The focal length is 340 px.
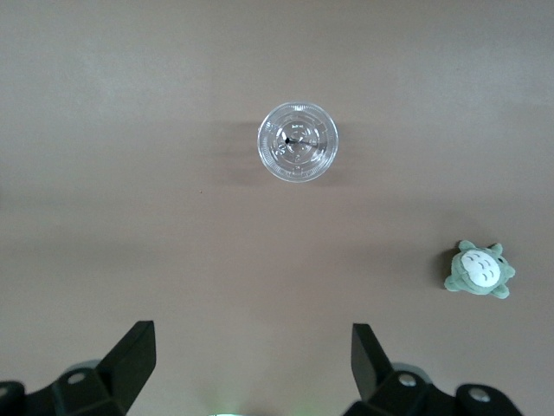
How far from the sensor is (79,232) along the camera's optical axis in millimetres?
591

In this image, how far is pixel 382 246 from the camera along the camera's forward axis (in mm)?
592

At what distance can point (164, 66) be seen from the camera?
52.6 centimetres

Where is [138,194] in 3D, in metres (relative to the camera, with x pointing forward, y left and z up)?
(0.574, 0.243, 0.025)

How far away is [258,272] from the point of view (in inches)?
23.83

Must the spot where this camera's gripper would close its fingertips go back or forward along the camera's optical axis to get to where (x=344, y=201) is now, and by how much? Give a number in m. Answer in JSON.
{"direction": "forward", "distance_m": 0.410}

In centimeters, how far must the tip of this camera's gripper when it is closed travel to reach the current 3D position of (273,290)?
45.8

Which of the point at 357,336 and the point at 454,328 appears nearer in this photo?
the point at 357,336

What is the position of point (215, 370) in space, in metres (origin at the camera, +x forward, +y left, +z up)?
(0.655, 0.126, -0.316)

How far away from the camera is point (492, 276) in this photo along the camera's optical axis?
535mm

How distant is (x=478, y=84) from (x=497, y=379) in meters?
0.560

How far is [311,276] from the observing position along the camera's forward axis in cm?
60.7

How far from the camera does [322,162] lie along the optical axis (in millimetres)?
415

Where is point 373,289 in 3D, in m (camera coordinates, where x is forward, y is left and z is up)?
(0.612, -0.172, -0.147)

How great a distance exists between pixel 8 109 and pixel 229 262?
1.451 ft

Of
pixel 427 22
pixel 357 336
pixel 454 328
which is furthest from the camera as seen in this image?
pixel 454 328

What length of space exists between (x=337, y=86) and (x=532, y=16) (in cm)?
30.9

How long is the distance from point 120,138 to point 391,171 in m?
0.454

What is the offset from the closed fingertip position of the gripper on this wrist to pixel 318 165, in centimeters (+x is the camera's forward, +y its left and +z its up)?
(25.2, -5.9, 11.5)

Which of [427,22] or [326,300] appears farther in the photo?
[326,300]

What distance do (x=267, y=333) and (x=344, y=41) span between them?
52.3 cm

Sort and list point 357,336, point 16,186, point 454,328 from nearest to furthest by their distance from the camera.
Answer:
point 357,336, point 16,186, point 454,328

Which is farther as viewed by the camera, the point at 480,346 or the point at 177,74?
the point at 480,346

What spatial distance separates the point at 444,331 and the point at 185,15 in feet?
2.328

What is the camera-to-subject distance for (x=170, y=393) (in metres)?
0.669

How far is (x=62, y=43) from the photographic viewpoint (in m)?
0.519

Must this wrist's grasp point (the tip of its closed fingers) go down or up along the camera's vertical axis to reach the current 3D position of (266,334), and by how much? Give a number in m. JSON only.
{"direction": "down", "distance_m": 0.177}
